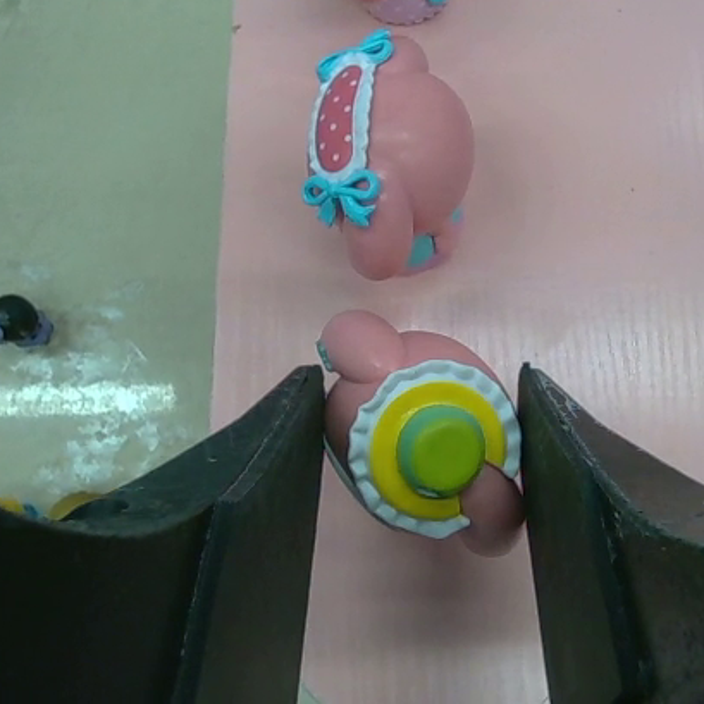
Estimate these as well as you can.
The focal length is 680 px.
<question>Could you estimate how far the small pink plastic figurine located at (424, 438) is from the camera? [metres]</question>
<answer>0.122 m</answer>
